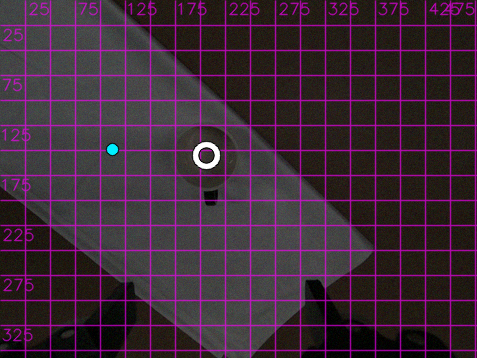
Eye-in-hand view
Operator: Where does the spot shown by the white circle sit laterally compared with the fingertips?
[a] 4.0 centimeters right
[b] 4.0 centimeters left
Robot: [b] 4.0 centimeters left
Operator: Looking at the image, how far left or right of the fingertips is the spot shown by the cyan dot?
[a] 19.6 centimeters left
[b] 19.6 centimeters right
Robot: [a] 19.6 centimeters left
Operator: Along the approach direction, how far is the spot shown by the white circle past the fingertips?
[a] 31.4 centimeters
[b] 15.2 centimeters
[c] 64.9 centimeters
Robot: [a] 31.4 centimeters
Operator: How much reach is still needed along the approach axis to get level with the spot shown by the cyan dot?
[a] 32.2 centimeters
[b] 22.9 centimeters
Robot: [a] 32.2 centimeters
